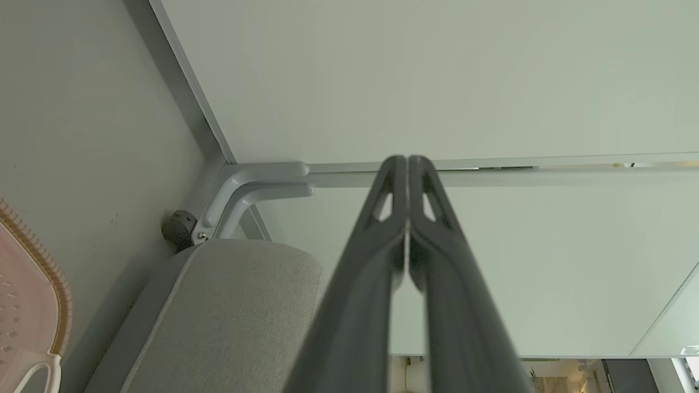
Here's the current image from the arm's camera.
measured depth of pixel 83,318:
65.4 cm
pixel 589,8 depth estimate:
57.0 cm
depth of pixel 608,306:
121.7 cm
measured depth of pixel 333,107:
78.6 cm
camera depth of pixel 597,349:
143.5 cm
